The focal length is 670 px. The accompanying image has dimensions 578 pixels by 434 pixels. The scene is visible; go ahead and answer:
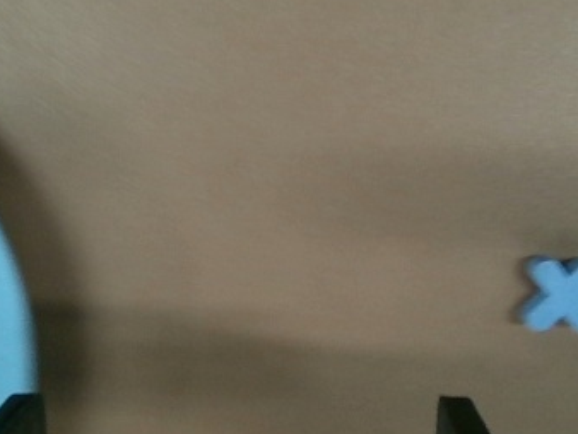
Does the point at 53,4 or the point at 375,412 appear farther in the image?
the point at 375,412

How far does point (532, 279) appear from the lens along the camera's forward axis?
0.225 m

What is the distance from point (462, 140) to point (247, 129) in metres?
0.071

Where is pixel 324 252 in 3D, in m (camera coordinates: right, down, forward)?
(0.012, 0.012, 0.224)

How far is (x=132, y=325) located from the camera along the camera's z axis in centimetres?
22.7

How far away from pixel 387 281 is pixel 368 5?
0.091m

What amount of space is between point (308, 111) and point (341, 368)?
8.8 cm

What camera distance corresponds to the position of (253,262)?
0.736ft

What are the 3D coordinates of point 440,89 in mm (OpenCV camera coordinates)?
(49, -42, 216)

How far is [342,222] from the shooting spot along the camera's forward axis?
0.223 meters

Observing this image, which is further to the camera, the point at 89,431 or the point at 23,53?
the point at 89,431

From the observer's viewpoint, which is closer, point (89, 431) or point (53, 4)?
point (53, 4)

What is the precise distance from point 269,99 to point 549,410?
145mm

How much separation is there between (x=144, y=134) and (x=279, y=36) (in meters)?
0.054

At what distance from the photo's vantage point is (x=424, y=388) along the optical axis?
0.233 metres

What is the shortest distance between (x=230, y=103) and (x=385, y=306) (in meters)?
0.086

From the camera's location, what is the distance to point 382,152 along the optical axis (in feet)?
0.718

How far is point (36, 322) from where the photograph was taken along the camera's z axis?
227 mm

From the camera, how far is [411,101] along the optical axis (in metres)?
0.216

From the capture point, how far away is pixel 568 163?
0.220m

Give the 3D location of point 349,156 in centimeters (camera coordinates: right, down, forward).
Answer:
(2.0, -2.0, 21.9)
